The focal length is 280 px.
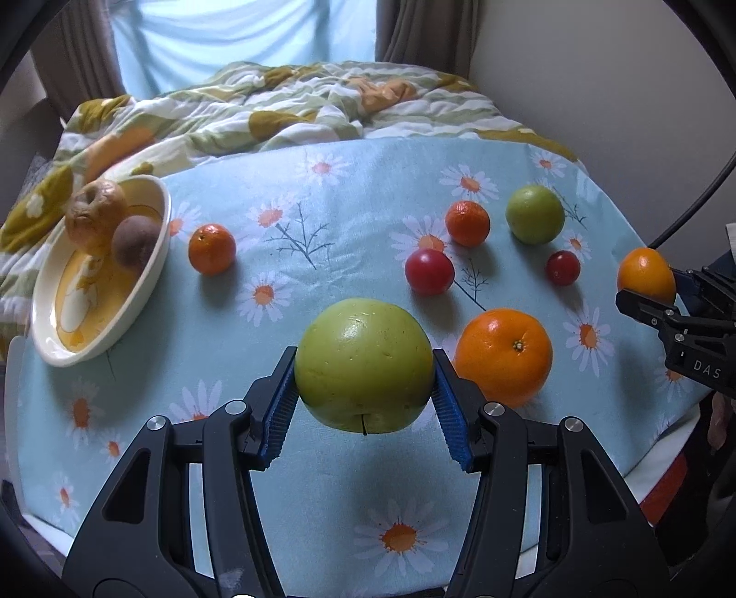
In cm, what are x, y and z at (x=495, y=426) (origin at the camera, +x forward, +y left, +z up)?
(6.8, -3.7, -4.1)

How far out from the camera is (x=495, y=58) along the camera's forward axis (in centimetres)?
81.3

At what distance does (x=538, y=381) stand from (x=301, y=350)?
4.75 inches

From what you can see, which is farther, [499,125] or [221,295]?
[499,125]

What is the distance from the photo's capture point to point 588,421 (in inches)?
5.58

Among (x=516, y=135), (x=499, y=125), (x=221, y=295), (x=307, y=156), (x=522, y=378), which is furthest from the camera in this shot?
(x=499, y=125)

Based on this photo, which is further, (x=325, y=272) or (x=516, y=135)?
(x=516, y=135)

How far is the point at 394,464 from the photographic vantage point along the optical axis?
0.135 m

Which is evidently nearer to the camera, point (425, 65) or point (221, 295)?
point (221, 295)

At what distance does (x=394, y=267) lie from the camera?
20.3cm

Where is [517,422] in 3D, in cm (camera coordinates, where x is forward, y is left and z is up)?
(6.7, -4.4, -4.1)

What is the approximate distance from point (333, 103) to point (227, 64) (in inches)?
36.80

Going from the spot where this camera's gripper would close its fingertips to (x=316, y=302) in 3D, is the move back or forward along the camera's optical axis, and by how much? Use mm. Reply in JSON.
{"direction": "forward", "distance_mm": 55}

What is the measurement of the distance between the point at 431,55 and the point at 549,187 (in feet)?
4.077

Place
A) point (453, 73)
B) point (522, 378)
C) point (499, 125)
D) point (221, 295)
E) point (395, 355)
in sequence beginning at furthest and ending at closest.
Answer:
point (453, 73) → point (499, 125) → point (221, 295) → point (522, 378) → point (395, 355)

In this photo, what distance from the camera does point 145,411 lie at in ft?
0.441

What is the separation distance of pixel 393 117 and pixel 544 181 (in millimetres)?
549

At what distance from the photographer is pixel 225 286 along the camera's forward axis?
7.40 inches

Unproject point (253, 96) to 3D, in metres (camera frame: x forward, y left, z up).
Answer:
(0.775, 0.392, 0.642)

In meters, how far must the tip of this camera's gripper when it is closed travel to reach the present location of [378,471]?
0.072

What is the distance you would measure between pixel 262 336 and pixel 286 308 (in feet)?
0.081

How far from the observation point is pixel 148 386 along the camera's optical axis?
5.68 inches

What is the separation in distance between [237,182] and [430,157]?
0.201 metres

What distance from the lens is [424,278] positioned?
0.176m

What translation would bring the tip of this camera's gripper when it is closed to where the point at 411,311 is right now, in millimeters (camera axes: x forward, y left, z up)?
(55, -30, 15)

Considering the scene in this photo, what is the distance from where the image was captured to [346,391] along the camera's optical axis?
84 millimetres

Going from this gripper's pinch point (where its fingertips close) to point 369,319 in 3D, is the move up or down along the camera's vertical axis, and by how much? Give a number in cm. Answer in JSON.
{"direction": "up", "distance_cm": 2.2}
